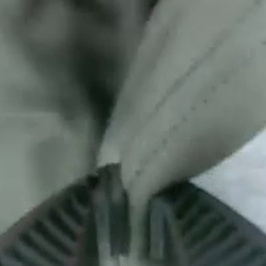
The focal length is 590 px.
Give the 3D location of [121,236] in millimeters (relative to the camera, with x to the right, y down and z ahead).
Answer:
(-2, 22, 128)

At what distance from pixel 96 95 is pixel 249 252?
2.61 inches

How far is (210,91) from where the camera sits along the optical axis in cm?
13.4

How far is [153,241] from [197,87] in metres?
0.036

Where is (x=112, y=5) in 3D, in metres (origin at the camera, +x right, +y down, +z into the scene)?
(-0.005, -0.032, 0.146)

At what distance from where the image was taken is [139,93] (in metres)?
0.143

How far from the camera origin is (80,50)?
0.152m

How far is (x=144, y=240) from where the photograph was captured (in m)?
0.139

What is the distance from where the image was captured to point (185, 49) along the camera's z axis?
0.136 meters

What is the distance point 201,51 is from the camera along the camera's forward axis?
134mm

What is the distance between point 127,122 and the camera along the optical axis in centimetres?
14.5

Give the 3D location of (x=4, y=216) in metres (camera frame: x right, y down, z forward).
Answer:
(-0.034, 0.022, 0.163)

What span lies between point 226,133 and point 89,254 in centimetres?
4.4

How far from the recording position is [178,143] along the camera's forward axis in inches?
5.44

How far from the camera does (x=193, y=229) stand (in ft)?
0.373

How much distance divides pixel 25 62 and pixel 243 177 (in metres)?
0.066
